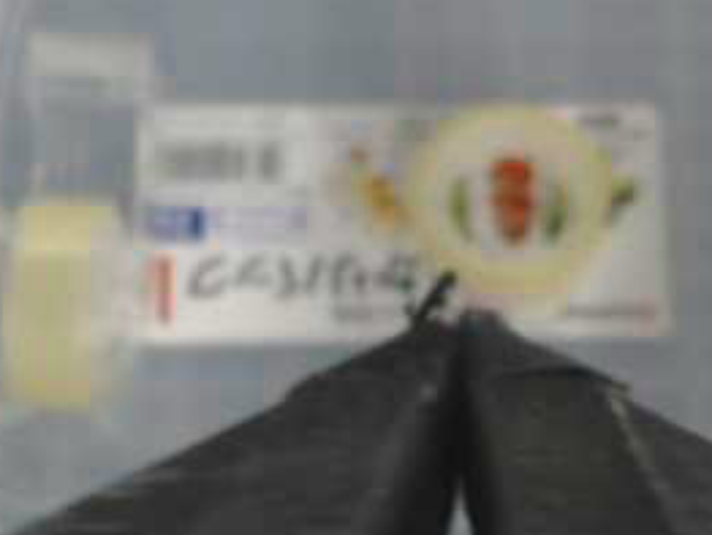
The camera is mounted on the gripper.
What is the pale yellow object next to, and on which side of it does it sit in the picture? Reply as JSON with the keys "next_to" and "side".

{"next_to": "white printed label", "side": "left"}

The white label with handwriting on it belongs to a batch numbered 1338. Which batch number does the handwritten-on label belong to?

Batch 1338

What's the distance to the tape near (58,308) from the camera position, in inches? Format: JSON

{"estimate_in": 13}

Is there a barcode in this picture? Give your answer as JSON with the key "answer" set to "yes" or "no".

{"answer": "yes"}

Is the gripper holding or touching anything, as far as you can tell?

Possibly touching the label

